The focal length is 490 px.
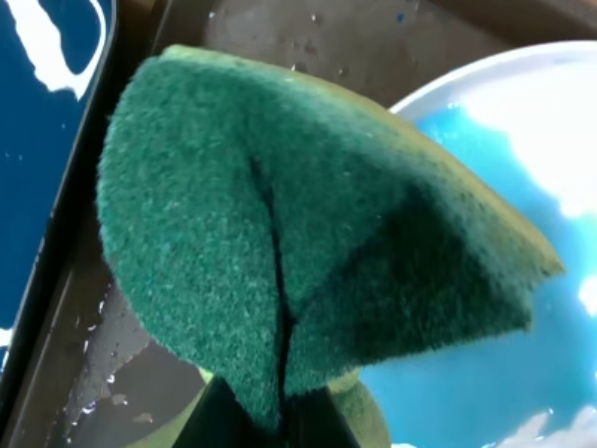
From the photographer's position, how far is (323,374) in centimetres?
7.7

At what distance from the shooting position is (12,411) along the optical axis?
164 mm

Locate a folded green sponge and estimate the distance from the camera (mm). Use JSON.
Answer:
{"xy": [299, 268], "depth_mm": 77}

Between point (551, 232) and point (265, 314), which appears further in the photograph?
point (551, 232)

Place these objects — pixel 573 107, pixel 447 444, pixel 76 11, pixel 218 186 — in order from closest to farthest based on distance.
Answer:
pixel 218 186, pixel 76 11, pixel 573 107, pixel 447 444

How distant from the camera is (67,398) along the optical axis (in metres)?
0.166

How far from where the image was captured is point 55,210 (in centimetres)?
14.5

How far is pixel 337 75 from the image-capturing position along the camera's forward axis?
0.151 m

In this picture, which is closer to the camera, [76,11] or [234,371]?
[234,371]

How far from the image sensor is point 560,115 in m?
0.157

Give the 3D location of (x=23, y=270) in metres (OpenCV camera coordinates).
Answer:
(-0.090, 0.015, 0.152)

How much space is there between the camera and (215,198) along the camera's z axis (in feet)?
0.248

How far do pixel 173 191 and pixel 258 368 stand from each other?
0.031m

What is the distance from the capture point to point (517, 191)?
0.163 m

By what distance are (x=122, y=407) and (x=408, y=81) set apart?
14.8 centimetres

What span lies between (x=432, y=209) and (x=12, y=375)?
154 mm

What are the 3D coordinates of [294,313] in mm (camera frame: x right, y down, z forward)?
(-1, 14, 77)

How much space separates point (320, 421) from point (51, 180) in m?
0.119
